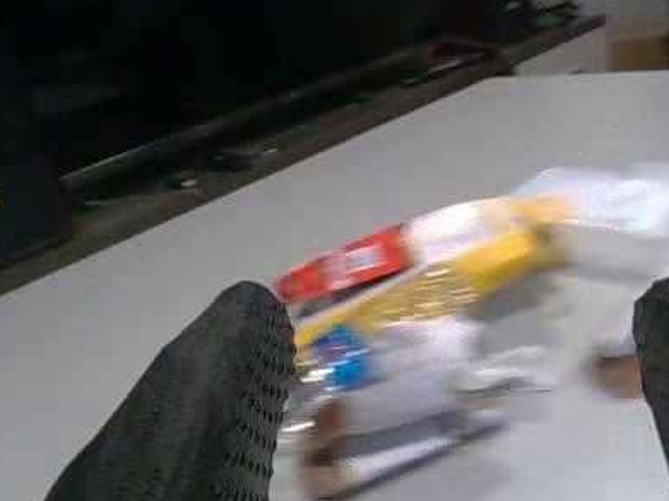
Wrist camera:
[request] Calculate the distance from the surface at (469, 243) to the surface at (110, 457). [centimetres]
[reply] 33.3 centimetres
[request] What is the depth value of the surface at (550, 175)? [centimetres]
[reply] 51.5 centimetres
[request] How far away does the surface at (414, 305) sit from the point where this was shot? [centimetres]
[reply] 36.4 centimetres
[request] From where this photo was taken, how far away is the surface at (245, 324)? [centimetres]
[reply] 8.8 centimetres
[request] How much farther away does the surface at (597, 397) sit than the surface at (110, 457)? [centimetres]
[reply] 25.4 centimetres
